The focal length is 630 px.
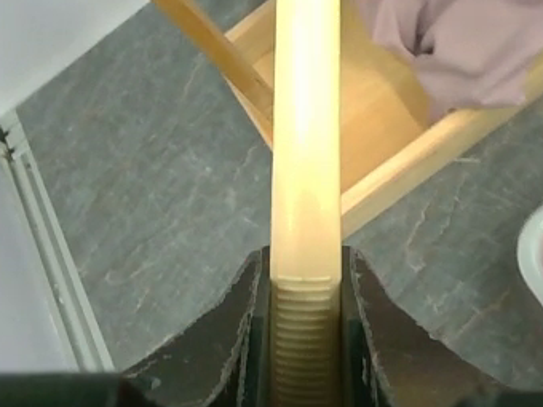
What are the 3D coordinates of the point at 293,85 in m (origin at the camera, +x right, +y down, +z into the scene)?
(0.005, -0.024, 0.127)

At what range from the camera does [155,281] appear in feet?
2.10

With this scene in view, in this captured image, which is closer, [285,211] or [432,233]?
[285,211]

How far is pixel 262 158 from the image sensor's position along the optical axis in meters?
0.63

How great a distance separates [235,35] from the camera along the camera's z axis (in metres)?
0.63

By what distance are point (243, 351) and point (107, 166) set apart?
2.135ft

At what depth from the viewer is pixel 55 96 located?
78.1 cm

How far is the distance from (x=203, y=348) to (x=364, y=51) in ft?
1.83

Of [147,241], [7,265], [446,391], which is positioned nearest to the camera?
[446,391]

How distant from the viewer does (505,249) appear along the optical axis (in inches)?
20.04

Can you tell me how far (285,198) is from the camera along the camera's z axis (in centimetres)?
12.4

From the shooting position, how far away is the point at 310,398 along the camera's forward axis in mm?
120

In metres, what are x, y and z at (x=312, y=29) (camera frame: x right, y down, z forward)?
(0.008, -0.036, 0.128)

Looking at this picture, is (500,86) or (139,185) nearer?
(500,86)

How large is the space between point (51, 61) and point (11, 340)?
34.2cm

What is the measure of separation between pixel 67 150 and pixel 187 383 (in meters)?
0.71

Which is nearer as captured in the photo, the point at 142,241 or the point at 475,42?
the point at 475,42

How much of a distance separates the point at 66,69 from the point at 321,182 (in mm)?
730

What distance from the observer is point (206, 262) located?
62.3 centimetres

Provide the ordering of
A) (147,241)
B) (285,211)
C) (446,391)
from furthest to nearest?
(147,241), (285,211), (446,391)

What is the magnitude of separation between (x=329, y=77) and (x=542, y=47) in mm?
374

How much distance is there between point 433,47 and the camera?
1.634ft

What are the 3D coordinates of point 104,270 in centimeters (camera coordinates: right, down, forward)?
(-17.3, 7.0, 67.1)
